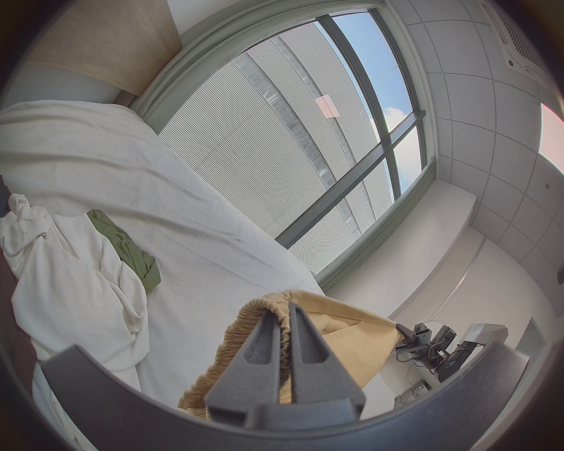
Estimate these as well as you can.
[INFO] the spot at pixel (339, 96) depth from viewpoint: 3.4 feet
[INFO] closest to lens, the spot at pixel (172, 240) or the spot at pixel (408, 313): the spot at pixel (172, 240)
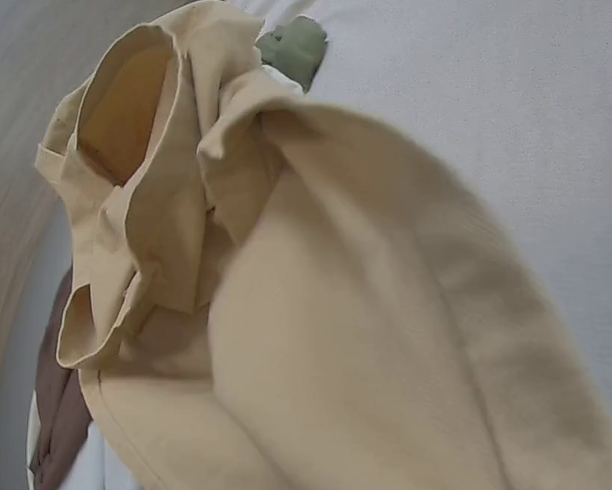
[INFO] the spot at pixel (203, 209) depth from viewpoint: 0.6 feet
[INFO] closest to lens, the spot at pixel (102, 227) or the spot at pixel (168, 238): the spot at pixel (168, 238)
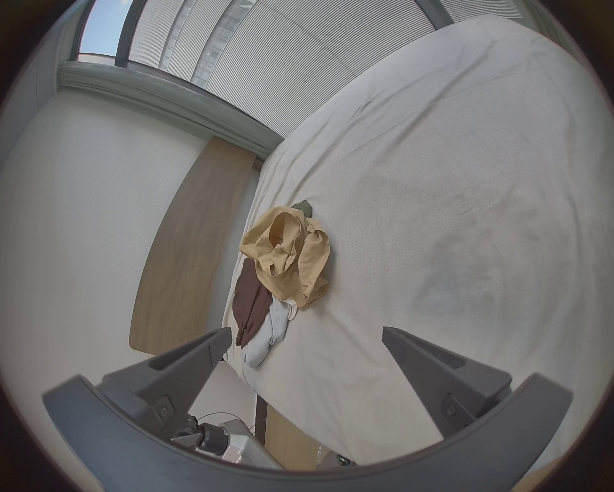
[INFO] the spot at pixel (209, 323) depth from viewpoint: 2.6 feet
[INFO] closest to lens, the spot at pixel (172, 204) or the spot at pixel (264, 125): the spot at pixel (172, 204)
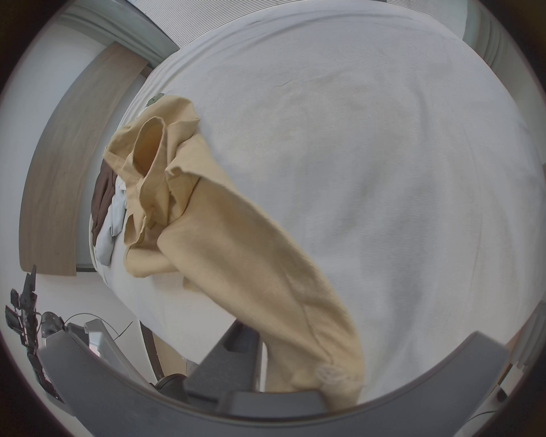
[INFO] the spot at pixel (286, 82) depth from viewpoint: 0.6 feet
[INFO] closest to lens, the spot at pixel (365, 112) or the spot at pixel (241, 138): the spot at pixel (365, 112)
